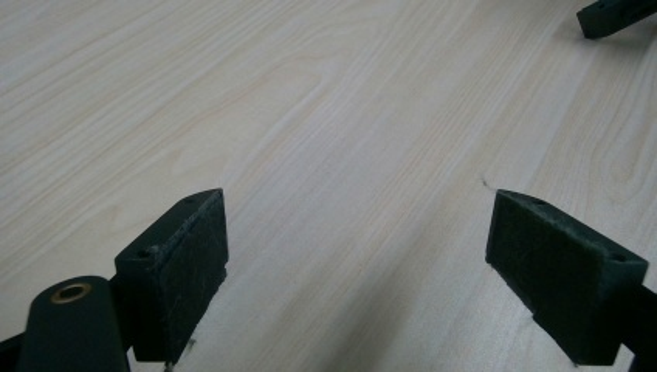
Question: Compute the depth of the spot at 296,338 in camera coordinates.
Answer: 133 millimeters.

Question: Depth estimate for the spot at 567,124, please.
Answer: I'd estimate 182 millimeters.

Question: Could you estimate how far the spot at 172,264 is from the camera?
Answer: Depth: 69 millimeters.

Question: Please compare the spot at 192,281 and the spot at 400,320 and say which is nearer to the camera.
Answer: The spot at 192,281 sits closer.

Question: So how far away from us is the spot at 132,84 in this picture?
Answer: Looks like 198 millimeters.

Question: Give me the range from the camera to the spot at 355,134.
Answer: About 180 millimeters from the camera.

